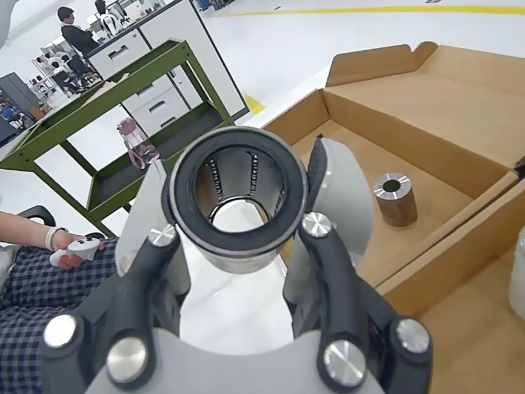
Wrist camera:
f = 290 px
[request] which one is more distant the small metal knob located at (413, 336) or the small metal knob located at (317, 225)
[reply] The small metal knob located at (317, 225)
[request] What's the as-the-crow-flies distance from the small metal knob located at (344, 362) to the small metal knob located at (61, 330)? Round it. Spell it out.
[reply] Six centimetres
